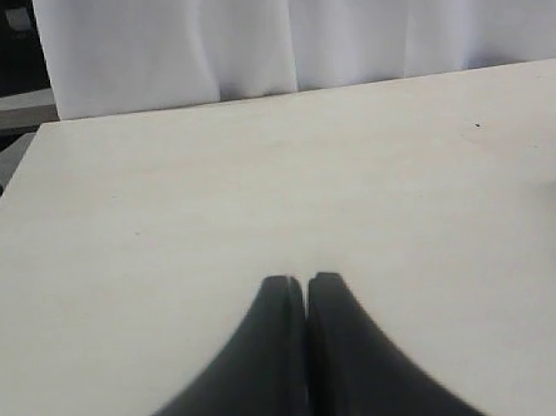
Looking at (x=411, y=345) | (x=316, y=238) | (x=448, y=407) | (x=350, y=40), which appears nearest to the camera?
(x=448, y=407)

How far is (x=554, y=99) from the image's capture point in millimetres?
605

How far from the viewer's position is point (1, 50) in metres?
0.779

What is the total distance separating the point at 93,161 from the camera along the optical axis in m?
0.595

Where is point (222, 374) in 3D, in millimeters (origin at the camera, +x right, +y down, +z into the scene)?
(-8, 23, 87)

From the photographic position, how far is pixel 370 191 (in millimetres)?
505

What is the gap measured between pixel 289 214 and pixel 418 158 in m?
0.136

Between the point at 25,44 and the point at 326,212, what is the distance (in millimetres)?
502

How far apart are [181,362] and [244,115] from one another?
331 millimetres

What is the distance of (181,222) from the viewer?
495 millimetres

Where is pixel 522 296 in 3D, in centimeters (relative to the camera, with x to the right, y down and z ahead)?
(15.4, 5.5, 38.7)

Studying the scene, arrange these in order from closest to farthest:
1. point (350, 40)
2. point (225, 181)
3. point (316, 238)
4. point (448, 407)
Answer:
point (448, 407) → point (316, 238) → point (225, 181) → point (350, 40)

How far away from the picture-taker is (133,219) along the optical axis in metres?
0.506

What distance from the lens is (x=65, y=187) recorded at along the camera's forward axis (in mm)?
560

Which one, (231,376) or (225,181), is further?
(225,181)

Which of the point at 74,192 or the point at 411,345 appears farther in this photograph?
the point at 74,192

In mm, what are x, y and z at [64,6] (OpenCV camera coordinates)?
(-207, -197, 606)

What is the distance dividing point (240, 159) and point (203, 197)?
0.212 ft

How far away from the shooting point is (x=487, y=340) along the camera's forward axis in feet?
1.186

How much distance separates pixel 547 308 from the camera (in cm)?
37.6

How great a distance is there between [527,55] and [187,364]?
54.6 cm

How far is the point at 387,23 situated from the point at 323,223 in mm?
298
